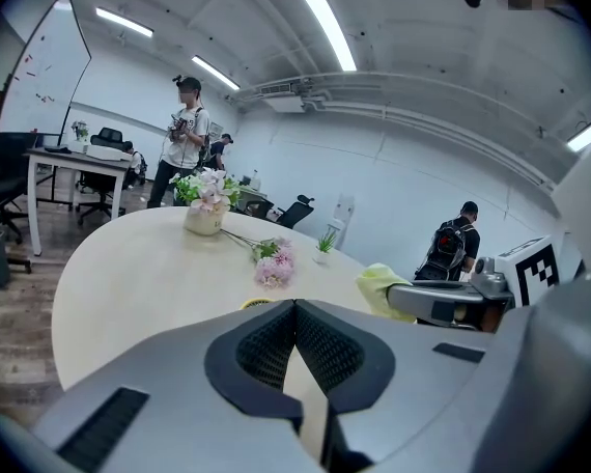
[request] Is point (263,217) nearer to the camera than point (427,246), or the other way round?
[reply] Point (427,246) is nearer.
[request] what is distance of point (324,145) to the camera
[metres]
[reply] Roughly 3.02 m.
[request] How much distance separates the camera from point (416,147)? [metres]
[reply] 2.17 m from the camera.
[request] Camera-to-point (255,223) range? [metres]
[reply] About 0.79 m.
